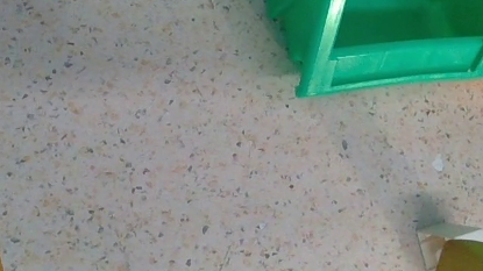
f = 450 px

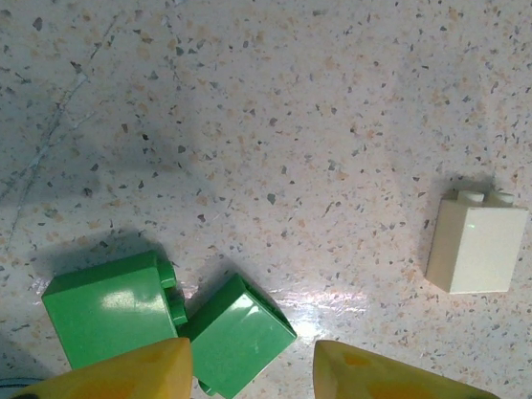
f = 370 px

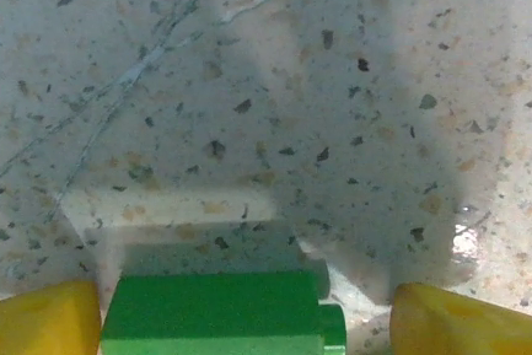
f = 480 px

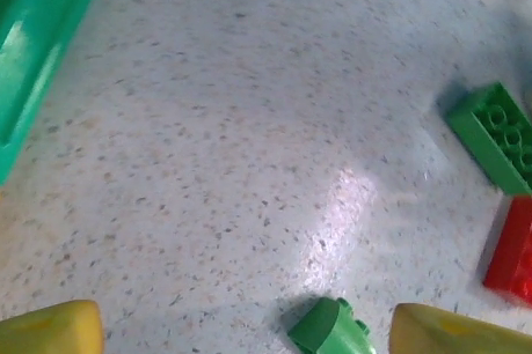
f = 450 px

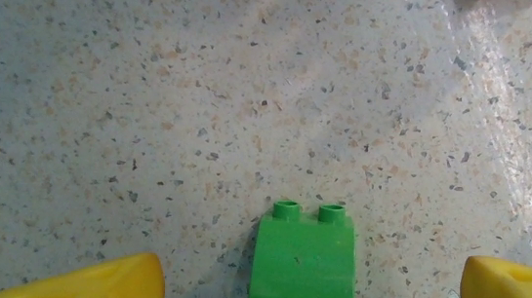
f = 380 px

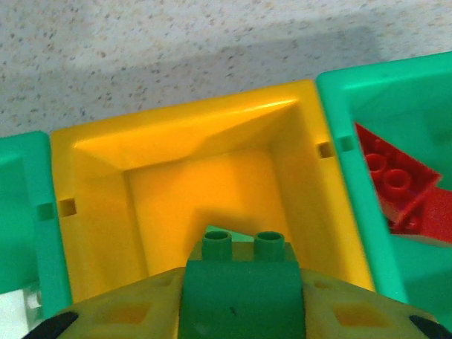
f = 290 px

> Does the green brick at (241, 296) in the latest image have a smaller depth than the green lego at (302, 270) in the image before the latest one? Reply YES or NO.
YES
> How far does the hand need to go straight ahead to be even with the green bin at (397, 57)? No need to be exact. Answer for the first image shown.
6 in
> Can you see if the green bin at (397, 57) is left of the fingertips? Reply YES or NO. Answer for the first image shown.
NO
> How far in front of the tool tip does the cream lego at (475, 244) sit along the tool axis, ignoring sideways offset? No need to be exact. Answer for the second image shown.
3 in
